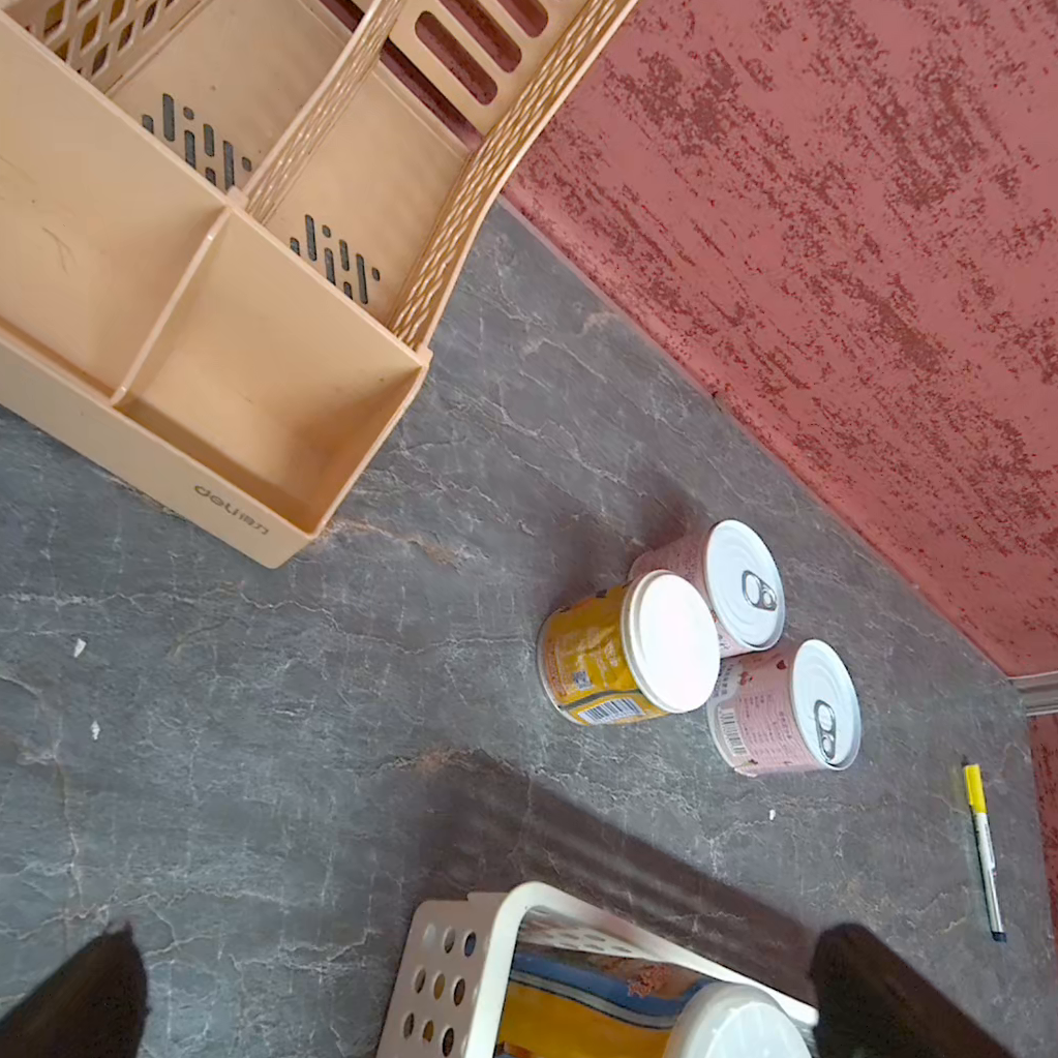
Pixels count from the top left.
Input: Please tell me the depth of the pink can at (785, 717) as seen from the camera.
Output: 42.0 cm
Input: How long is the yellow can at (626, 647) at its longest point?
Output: 9.4 cm
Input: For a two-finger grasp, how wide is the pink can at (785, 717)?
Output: 9.6 cm
